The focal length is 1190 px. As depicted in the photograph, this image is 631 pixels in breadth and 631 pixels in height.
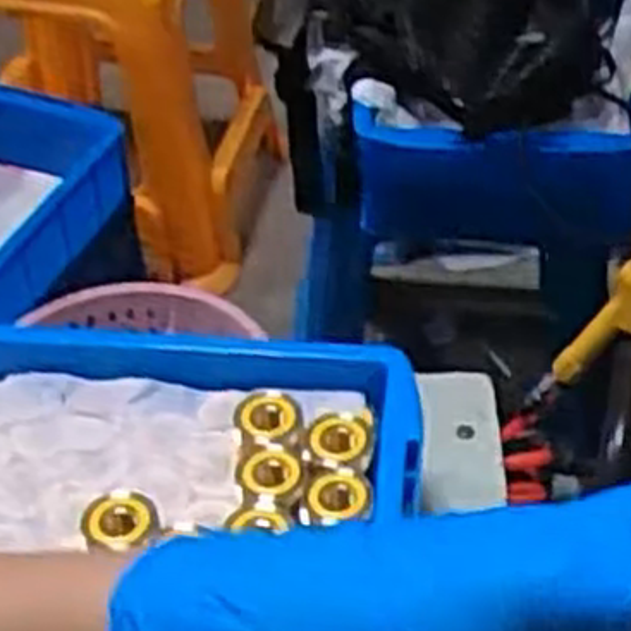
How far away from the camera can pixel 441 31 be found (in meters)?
1.00

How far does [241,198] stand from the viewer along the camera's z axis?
1.86m

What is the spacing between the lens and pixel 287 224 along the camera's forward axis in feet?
5.67

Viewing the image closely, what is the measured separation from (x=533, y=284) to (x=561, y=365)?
0.82 metres

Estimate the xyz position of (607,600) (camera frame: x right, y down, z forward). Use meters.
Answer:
(0.080, 0.078, 0.319)

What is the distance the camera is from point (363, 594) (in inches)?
12.76

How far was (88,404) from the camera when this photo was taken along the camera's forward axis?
770mm

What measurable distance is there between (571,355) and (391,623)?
0.55m

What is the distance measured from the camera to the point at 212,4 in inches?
69.00

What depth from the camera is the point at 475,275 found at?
1.65 m

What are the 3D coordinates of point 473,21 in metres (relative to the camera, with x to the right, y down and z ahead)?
(0.133, -0.247, 0.990)

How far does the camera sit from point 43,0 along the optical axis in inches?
55.42

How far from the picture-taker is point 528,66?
0.98 meters

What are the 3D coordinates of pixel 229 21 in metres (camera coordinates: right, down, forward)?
(-0.122, -0.428, 1.762)

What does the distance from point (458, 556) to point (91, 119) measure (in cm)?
112.4
